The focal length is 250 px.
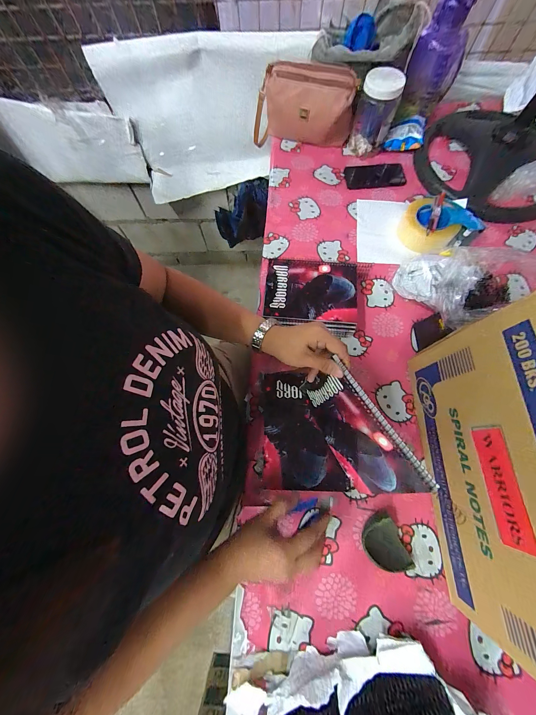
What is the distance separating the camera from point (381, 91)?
602mm

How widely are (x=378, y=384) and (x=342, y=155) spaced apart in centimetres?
69.5

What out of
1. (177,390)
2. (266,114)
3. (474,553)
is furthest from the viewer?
(266,114)

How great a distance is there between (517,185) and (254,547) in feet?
3.324

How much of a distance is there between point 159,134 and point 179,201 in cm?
22.4

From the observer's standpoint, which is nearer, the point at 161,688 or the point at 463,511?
the point at 463,511

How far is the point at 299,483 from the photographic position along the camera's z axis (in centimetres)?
42.4

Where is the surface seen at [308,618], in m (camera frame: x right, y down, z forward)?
(0.065, 0.424, 0.413)

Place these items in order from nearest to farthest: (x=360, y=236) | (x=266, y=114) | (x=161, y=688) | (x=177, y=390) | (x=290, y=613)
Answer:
(x=177, y=390) → (x=290, y=613) → (x=360, y=236) → (x=266, y=114) → (x=161, y=688)

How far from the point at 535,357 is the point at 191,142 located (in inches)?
44.74

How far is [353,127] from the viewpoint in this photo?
2.294ft

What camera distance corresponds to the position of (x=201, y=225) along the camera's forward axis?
1.219 m

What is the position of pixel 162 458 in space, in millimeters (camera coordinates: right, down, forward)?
(-96, 91, 227)

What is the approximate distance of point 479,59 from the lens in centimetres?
73.2

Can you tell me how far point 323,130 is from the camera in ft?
2.327

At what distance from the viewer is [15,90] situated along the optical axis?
74.4 cm

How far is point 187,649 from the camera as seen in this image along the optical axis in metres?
0.980

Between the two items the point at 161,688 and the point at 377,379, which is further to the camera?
the point at 161,688

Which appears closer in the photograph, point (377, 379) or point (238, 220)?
point (377, 379)

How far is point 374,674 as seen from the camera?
1.190 ft

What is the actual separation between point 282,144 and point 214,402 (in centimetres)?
85.7

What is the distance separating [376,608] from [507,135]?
3.637 feet

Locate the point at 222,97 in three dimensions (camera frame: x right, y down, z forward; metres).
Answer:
(-0.148, -0.831, 0.785)
